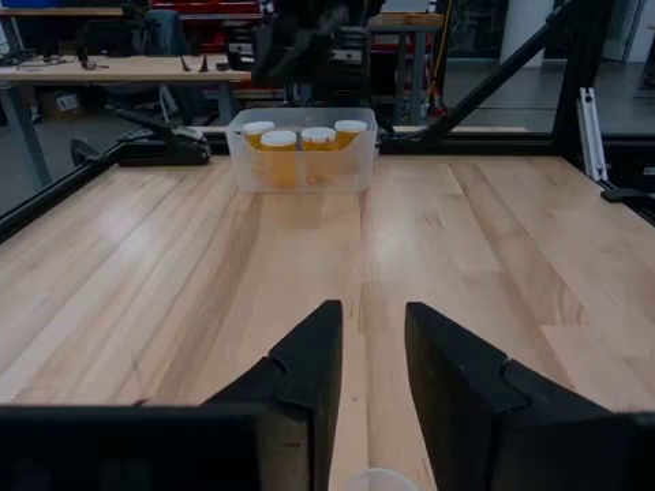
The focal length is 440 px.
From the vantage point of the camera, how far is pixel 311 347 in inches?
3.11

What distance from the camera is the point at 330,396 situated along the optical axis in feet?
0.27

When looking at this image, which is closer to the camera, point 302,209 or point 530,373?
point 530,373

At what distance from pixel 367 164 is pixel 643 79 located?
532.6cm

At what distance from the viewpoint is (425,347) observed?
0.09 m

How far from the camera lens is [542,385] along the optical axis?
64 millimetres

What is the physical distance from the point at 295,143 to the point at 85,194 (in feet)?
0.97

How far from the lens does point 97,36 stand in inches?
112.53

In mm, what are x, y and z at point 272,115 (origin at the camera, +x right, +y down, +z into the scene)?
(-80, -190, 651)

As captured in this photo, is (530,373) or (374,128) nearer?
(530,373)

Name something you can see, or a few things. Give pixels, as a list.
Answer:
- white cap (380,480)

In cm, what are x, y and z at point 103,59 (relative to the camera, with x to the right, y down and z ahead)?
(-128.0, -106.3, 255.6)

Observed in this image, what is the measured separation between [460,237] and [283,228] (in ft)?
0.65

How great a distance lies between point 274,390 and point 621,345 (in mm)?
351

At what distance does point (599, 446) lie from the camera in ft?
0.13

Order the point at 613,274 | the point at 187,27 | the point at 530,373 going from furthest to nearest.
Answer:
the point at 187,27 → the point at 613,274 → the point at 530,373

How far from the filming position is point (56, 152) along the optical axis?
3133 mm

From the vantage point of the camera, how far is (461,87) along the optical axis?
375.1 centimetres
